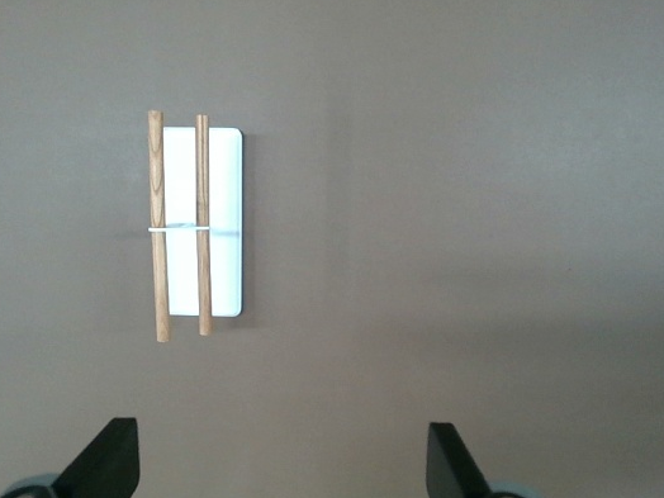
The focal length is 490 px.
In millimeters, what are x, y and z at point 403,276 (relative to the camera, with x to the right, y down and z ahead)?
(93, 37, 645)

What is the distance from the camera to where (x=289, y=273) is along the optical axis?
64.2 centimetres

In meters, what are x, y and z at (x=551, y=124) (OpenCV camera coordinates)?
(0.276, -0.156, 0.631)

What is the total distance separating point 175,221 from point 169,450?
1.042 ft

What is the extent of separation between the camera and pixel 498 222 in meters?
0.641

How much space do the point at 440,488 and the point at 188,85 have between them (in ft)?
1.946

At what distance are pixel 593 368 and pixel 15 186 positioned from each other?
80.1 cm

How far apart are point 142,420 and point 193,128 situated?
1.307 feet

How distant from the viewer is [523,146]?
632 millimetres

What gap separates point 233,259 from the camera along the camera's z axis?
633mm

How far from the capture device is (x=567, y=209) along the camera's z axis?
64.1 cm

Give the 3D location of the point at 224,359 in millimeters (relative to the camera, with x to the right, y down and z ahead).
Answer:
(-144, 148, 651)

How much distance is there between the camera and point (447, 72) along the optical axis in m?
0.623

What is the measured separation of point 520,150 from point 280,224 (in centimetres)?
31.9

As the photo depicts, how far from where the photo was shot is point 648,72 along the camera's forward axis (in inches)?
24.69

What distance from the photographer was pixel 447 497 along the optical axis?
12.7 cm

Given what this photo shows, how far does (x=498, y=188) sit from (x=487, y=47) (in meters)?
0.174

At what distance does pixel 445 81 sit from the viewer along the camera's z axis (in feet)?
2.047

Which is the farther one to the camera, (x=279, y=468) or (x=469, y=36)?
(x=279, y=468)
